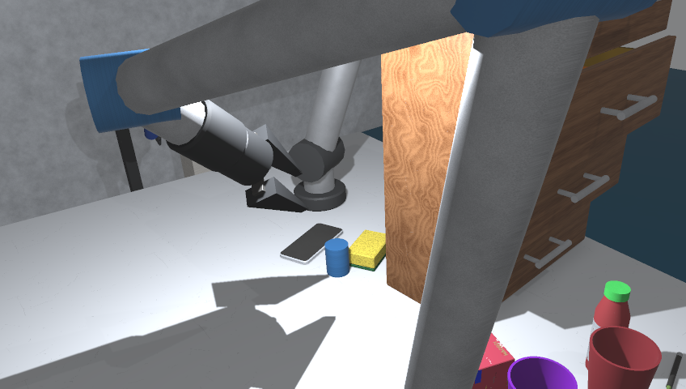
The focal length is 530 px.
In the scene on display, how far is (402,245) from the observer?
2.941ft

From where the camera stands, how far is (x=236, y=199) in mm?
1322

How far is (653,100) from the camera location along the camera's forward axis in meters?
0.738

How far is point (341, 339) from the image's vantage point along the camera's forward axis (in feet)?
2.765

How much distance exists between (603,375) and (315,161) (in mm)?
728

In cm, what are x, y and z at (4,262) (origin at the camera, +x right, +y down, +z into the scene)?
(-71.1, 14.2, 111.6)

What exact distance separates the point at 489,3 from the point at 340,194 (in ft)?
3.375

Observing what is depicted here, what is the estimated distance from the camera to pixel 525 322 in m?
0.854

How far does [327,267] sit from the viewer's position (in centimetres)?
100.2

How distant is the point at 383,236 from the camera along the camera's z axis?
1060 mm

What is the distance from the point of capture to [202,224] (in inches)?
47.93

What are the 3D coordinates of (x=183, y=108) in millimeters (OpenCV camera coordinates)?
(-159, -86, 528)

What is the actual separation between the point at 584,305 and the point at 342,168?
0.751 m

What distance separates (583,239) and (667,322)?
0.247 m

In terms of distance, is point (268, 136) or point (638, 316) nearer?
point (268, 136)

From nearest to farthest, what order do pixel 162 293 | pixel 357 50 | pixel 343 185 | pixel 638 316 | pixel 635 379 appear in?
pixel 357 50 → pixel 635 379 → pixel 638 316 → pixel 162 293 → pixel 343 185

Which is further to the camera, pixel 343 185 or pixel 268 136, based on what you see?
pixel 343 185

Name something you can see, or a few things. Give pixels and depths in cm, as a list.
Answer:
- sponge [368, 250]: 101.4 cm
- phone [311, 243]: 109.7 cm
- cylinder [337, 258]: 97.8 cm
